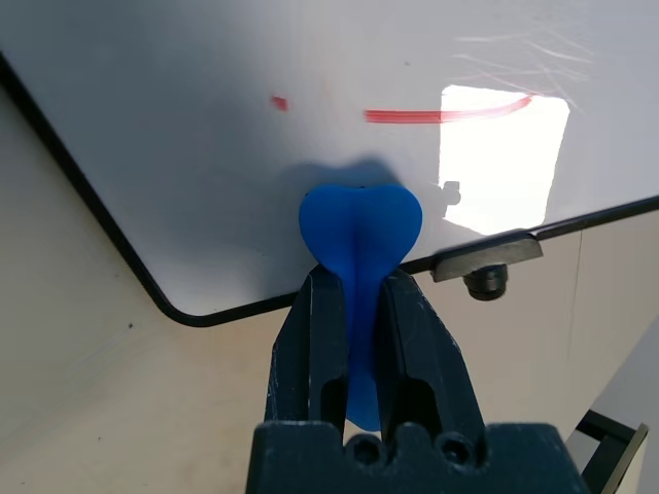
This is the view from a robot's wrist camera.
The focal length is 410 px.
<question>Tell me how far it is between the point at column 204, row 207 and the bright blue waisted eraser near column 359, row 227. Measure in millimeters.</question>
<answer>49</answer>
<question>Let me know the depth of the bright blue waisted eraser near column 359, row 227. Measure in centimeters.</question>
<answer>11</answer>
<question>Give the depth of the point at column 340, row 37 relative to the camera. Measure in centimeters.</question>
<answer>11</answer>
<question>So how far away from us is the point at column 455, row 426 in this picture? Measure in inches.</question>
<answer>3</answer>
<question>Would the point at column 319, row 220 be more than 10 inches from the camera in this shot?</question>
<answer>nope</answer>
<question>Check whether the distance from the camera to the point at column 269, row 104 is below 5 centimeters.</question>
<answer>nope</answer>
